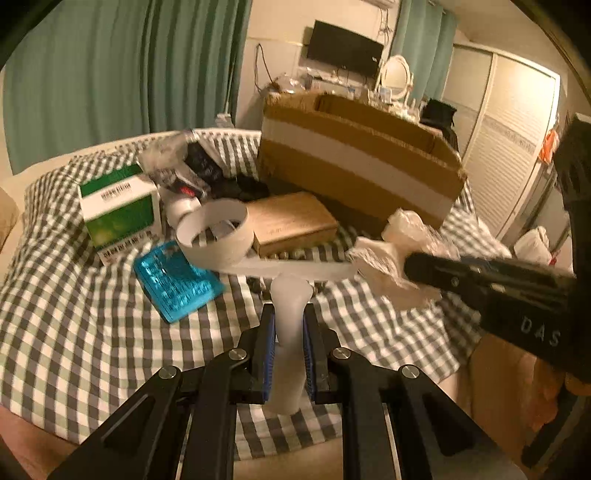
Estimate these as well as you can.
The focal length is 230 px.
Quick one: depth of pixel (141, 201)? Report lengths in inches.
Close to 8.0 inches.
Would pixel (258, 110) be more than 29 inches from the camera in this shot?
yep
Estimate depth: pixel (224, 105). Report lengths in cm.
Somewhere near 170.8 centimetres.
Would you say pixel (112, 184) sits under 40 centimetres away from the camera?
yep
